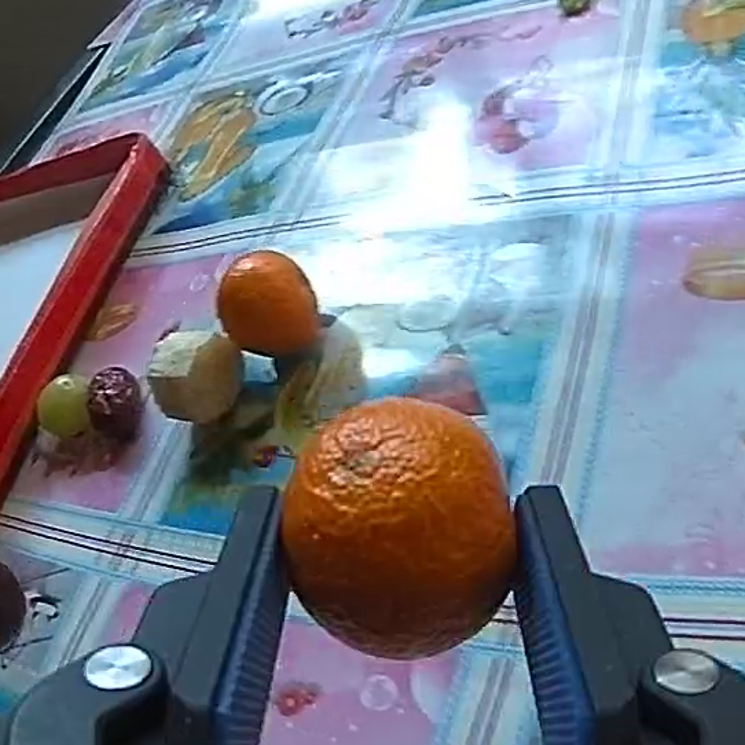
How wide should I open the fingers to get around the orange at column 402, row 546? ~2.9 centimetres
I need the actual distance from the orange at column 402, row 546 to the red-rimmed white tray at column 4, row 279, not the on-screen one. ~40.6 centimetres
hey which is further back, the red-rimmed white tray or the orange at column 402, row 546 the red-rimmed white tray
